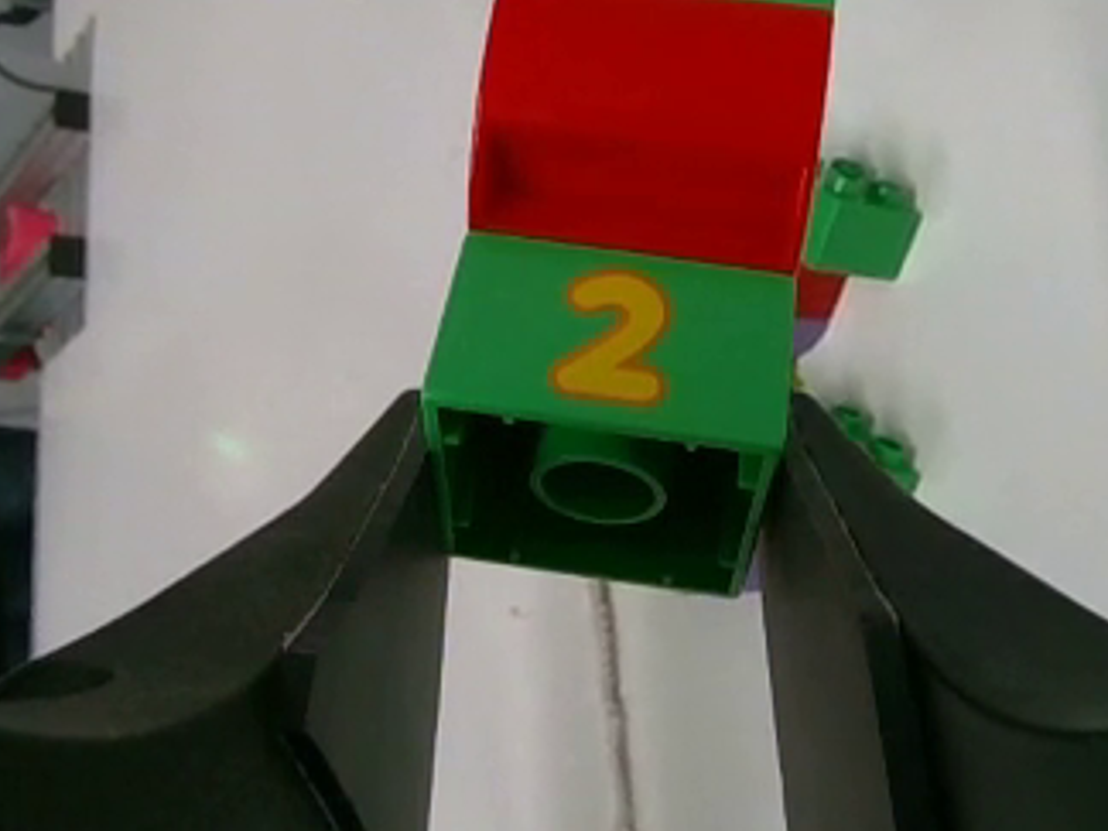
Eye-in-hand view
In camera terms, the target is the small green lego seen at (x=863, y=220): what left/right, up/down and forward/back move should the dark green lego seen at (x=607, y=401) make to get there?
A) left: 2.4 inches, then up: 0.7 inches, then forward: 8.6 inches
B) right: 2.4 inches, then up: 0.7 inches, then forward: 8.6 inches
B
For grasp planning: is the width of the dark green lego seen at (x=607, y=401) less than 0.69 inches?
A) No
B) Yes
A
